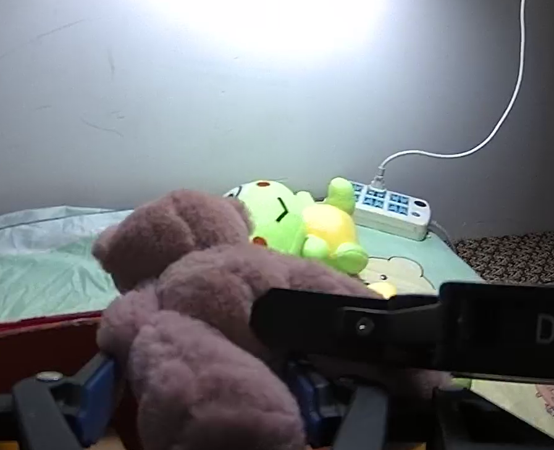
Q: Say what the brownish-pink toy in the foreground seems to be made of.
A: Soft, fuzzy plush fabric
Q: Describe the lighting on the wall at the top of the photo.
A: Very bright, with an overexposed glare
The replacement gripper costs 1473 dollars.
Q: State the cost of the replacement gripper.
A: The replacement gripper costs 1473 dollars.
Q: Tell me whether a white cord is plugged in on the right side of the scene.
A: Yes, a white cord is plugged in there.
Q: Of the power strip at <391, 208> and the point at <440, 433>, which has the smaller depth?
A: The point at <440, 433>
